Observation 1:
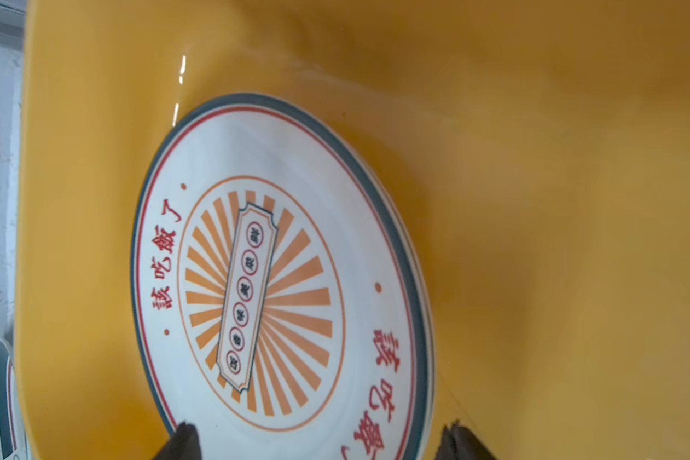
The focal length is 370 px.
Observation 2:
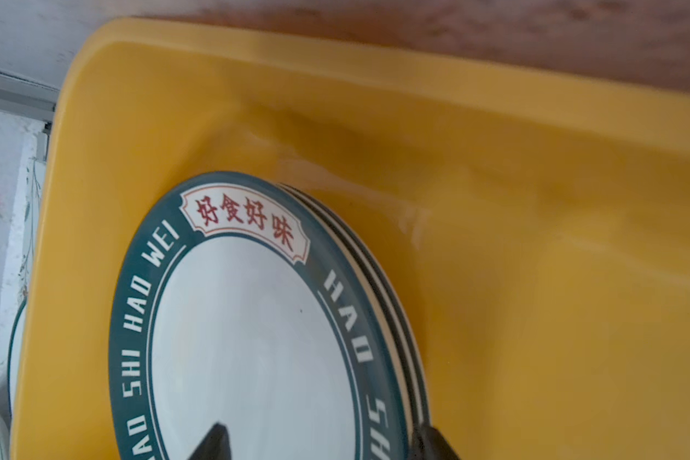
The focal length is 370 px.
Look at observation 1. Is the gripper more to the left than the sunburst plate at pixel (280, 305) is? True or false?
False
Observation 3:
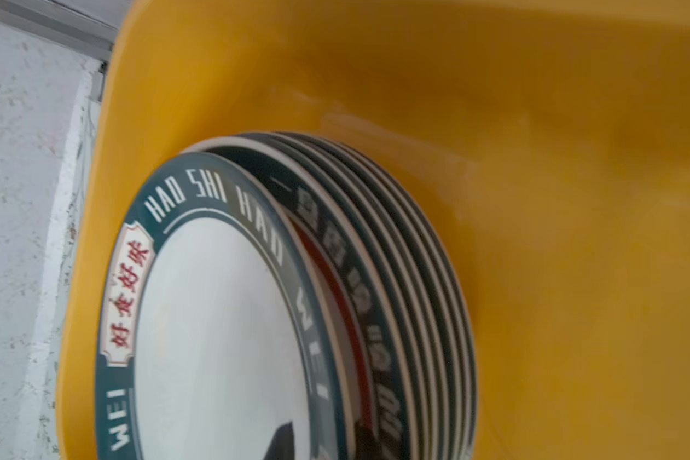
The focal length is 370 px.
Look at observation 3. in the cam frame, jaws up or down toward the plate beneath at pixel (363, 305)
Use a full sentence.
Judging by the wrist camera, the tool tip reaches alignment with the plate beneath at pixel (363, 305) by moving up.
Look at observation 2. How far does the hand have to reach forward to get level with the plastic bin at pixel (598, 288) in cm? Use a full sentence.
The forward distance from the fingertips along the tool axis to the plastic bin at pixel (598, 288) is 3.0 cm.
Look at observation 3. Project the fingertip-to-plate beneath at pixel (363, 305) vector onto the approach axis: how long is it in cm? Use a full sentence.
Counting only the direction the gripper points, the plate beneath at pixel (363, 305) is ahead of the jaw tips by 1.6 cm.
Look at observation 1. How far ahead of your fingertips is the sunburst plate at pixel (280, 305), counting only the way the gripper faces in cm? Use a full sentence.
The sunburst plate at pixel (280, 305) lies ahead of the gripper tips, along the gripper axis, by 6.1 cm.
